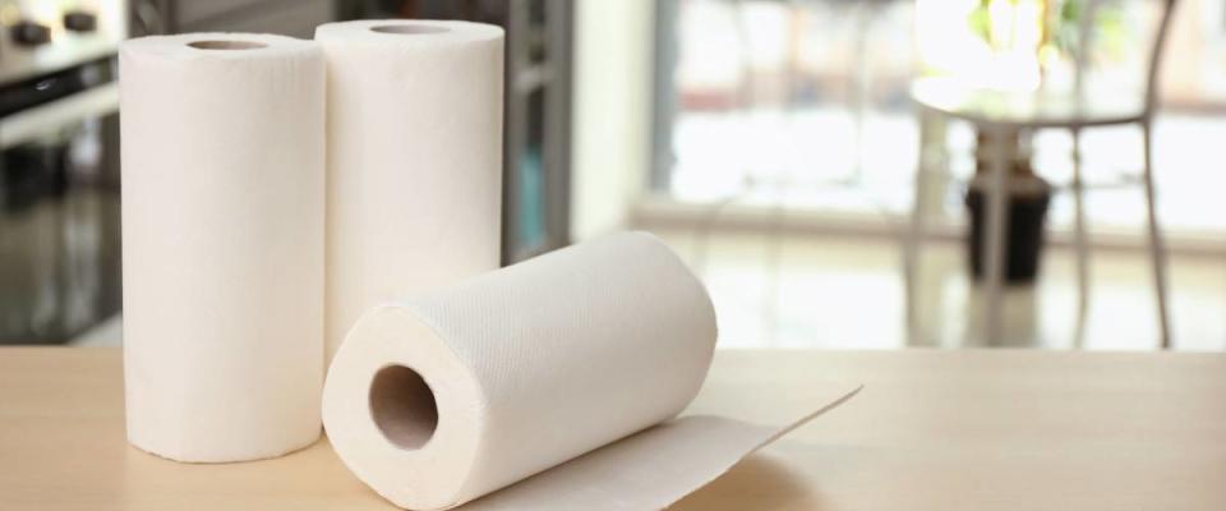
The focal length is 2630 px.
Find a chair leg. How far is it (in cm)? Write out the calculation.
Position in the image: (916, 239)
Edge pixels: (908, 344), (923, 114)
Size in the image = √((923 − 908)² + (344 − 114)²) = 230 px
Physical size ≈ 37.1 cm
Distance from the camera = focal length × physical size ÷ size in the image = 2630 × 37.1 ÷ 230 = 424.2 cm
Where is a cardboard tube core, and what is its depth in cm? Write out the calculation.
Position in the image: (402, 406)
Edge pixels: (386, 367), (420, 447)
Size in the image = √((420 − 386)² + (447 − 367)²) = 87 px
Physical size ≈ 4.6 cm
Distance from the camera = focal length × physical size ÷ size in the image = 2630 × 4.6 ÷ 87 = 139.1 cm
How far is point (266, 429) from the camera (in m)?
1.427
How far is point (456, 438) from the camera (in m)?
1.318
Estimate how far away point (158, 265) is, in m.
1.383
